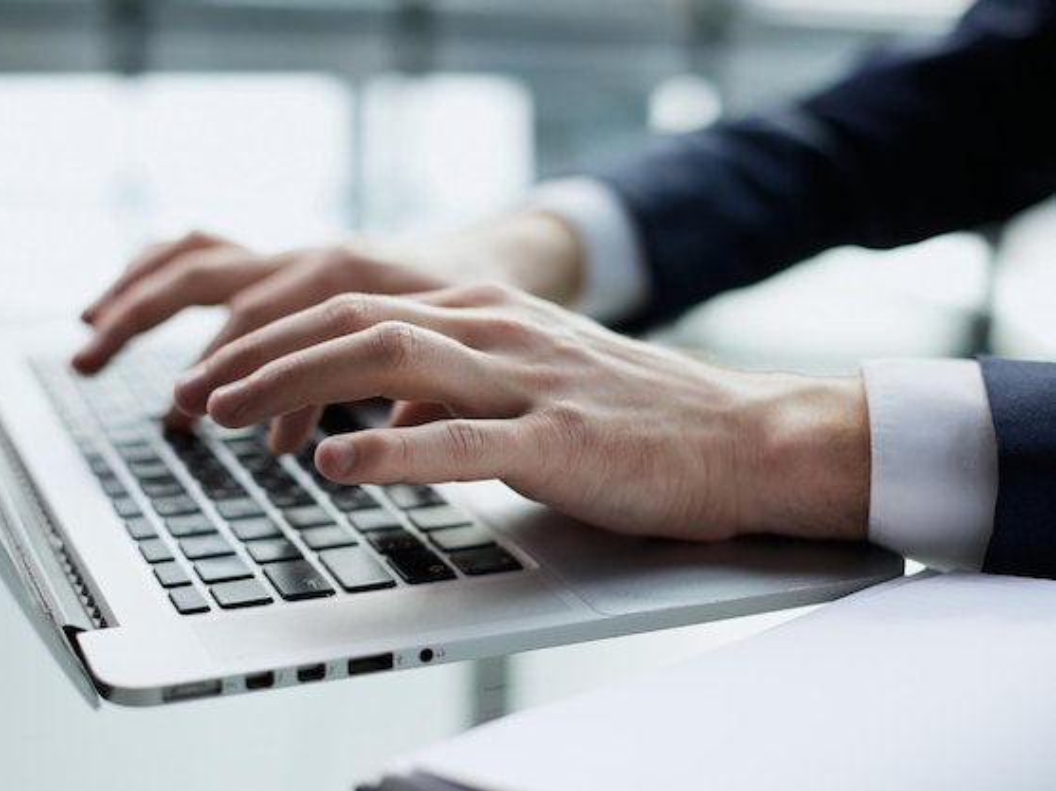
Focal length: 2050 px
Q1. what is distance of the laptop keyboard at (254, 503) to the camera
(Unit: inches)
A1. ~26.7 in

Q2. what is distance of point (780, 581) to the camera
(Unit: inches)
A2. ~24.5 in

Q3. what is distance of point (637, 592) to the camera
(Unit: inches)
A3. ~23.9 in

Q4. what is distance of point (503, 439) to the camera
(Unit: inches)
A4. ~24.6 in

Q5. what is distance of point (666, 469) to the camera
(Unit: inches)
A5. ~25.2 in

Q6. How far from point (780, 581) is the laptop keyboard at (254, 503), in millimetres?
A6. ~175 mm

